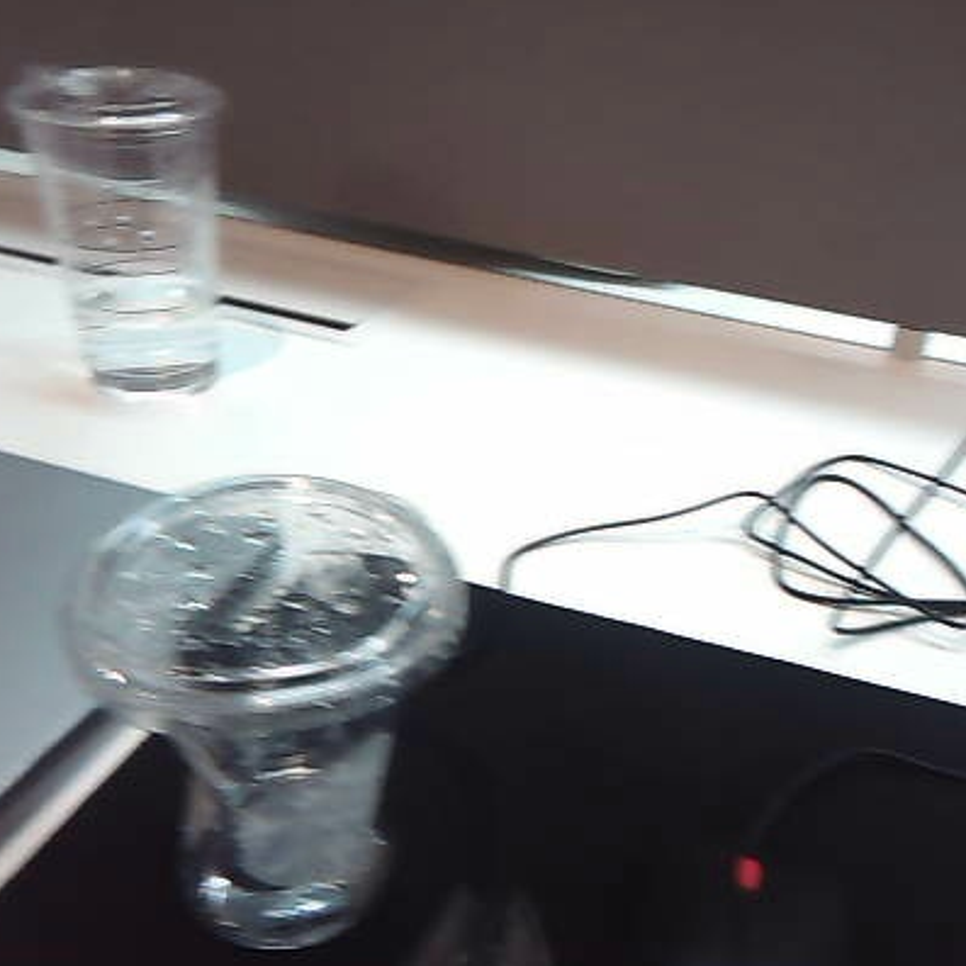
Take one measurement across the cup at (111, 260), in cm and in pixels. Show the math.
Real span ≈ 15.6 cm
Opposite edges: (109, 390), (114, 69)
Span in the image = √((114 - 109)² + (390 - 69)²) = 321 px
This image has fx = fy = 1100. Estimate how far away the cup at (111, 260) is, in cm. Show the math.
Distance = focal length · real span / span in the image = 1100 · 15.6 / 321 = 53.5 cm
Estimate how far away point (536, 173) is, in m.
0.71
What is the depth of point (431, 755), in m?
0.37
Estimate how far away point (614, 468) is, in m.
0.55
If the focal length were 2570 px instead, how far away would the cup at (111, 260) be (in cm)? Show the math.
Distance = focal length · real span / span in the image = 2570 · 15.6 / 321 = 124.9 cm
